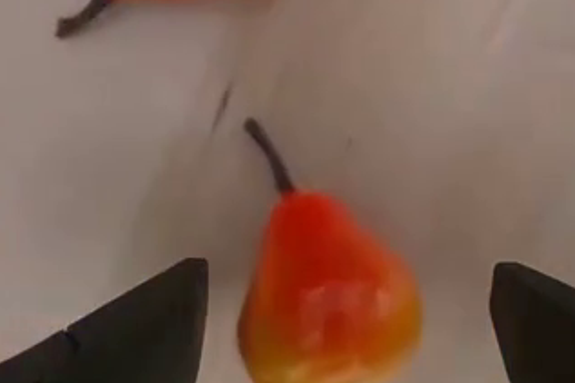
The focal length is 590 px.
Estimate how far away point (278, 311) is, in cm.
9.1
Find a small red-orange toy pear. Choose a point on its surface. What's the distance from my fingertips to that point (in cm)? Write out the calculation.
Where the fingertips would meet: at (363, 283), depth: about 10.9 cm
Small red-orange toy pear: at (332, 313), depth: about 9.0 cm
Ahead = object depth - fingertip depth = 9.0 - 10.9 = -1.9 cm
Right of the fingertips: about -0.6 cm
Down from the fingertips: about 0.1 cm
Total distance = sqrt(ahead^2 + right^2 + down^2) = sqrt((-1.9)^2 + (-0.6)^2 + 0.1^2) = 2.0 cm
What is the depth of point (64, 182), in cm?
10.9
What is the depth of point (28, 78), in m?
0.106
